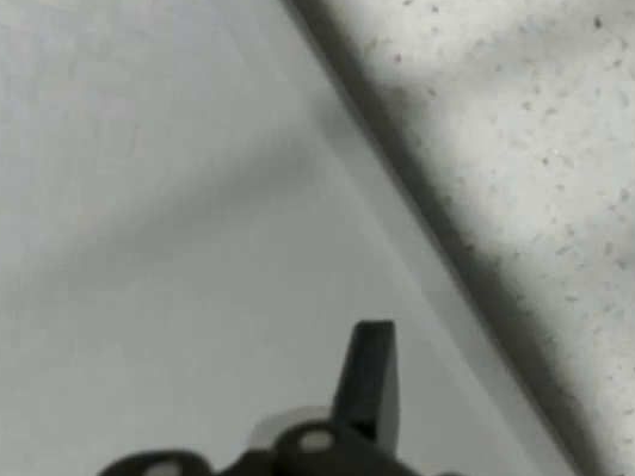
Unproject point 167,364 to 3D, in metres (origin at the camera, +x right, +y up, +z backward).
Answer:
(-0.043, -0.037, -0.265)

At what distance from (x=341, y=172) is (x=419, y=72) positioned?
0.033 metres

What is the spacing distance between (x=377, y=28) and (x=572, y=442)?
13.3 cm

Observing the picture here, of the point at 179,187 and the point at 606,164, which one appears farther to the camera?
the point at 179,187

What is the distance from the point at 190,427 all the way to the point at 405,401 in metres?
0.066

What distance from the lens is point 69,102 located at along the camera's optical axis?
238mm

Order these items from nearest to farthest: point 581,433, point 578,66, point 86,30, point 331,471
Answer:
1. point 331,471
2. point 578,66
3. point 86,30
4. point 581,433

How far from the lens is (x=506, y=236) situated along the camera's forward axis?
231mm

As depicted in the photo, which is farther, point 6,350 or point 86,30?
point 6,350

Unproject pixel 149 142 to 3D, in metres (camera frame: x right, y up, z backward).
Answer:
(-0.043, 0.025, -0.239)

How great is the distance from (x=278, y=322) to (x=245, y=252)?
23mm

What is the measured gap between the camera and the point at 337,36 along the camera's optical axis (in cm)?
21.9

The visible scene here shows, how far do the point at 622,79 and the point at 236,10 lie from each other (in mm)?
96

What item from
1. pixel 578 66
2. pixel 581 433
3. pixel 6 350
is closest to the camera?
pixel 578 66

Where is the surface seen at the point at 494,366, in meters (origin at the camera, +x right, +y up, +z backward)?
(0.047, -0.034, -0.227)

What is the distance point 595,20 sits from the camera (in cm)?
20.4

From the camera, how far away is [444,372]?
249 millimetres

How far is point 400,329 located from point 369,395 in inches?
4.65

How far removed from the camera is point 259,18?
0.670 ft

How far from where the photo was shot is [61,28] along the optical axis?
0.757 ft

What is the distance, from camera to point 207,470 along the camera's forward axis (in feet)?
0.364

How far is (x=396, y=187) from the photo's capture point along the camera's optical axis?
0.214 meters

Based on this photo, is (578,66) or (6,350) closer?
(578,66)
